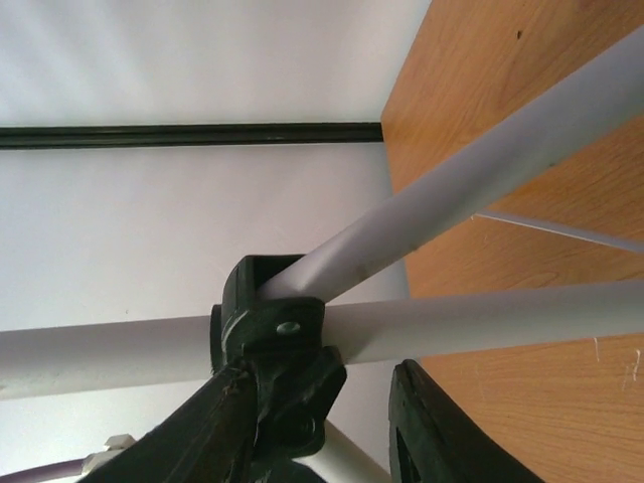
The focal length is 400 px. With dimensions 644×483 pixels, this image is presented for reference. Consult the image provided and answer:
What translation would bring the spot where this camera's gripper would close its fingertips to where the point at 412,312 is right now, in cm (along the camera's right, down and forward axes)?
(2.5, -1.1, 2.0)

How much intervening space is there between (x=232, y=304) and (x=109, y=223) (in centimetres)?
68.7

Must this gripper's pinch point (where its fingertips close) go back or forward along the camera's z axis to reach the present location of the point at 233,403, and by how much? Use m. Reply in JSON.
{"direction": "back", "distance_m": 0.024}

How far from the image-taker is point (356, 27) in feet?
1.78

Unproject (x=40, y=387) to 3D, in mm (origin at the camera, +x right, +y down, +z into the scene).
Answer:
(-73, 39, 101)

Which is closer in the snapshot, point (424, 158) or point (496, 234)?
point (496, 234)

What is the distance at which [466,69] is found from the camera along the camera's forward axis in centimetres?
42.4

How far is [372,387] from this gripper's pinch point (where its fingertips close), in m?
0.60

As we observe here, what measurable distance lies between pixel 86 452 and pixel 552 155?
708 millimetres

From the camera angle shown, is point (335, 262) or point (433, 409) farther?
point (335, 262)

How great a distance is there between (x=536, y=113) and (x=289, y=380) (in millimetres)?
79

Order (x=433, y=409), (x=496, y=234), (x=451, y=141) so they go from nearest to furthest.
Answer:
(x=433, y=409) < (x=496, y=234) < (x=451, y=141)

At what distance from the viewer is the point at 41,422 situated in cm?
57.5

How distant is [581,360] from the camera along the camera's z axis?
0.945ft

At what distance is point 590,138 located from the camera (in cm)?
7.8

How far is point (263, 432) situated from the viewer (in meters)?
0.09

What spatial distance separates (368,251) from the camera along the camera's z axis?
0.09m

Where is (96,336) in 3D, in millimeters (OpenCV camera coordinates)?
(-61, 26, 106)

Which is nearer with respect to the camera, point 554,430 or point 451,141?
point 554,430

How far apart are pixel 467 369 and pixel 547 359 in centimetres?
14.2

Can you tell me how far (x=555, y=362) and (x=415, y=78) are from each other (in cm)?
41.7

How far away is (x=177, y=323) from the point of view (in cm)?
11.1

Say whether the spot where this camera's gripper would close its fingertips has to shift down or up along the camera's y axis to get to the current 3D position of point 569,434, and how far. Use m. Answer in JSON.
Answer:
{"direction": "down", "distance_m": 0.119}

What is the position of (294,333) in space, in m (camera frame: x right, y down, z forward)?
(-0.006, 0.022, 0.091)

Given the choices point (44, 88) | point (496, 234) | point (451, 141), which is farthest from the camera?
point (44, 88)

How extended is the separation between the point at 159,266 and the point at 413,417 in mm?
665

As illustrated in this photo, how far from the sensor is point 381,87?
0.67 m
